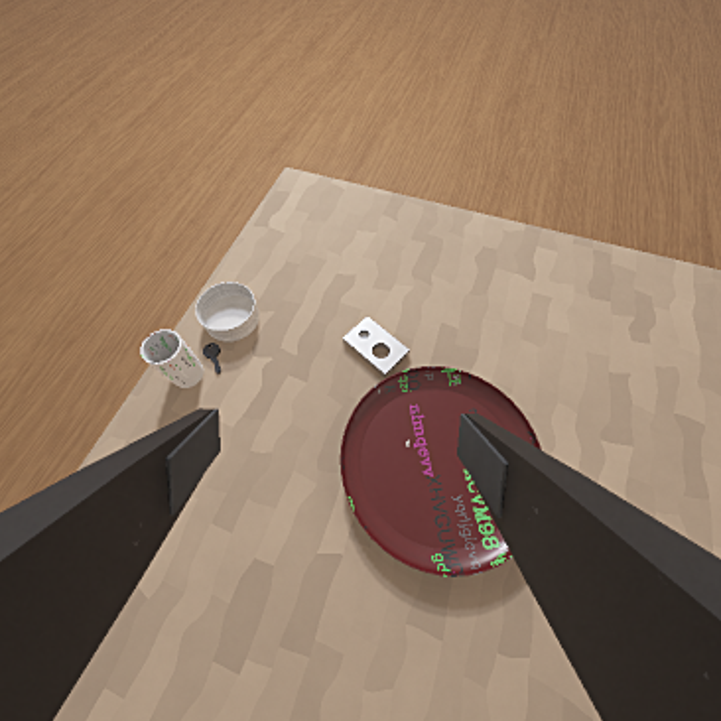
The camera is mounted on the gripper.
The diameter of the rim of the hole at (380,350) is 0.022 meters.
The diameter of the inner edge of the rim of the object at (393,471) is 0.200 meters.
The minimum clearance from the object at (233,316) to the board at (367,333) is 0.111 meters.
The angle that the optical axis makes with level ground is 63°.
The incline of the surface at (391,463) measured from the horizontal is 0°.
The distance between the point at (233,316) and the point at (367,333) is 0.171 meters.
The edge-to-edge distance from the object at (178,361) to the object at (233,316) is 0.032 meters.
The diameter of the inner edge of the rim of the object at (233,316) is 0.068 meters.
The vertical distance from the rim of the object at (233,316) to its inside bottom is 0.025 meters.
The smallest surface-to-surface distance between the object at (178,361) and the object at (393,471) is 0.180 meters.
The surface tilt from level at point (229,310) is 0°.
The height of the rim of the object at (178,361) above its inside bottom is 0.065 meters.
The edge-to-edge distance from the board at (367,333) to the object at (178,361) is 0.166 meters.
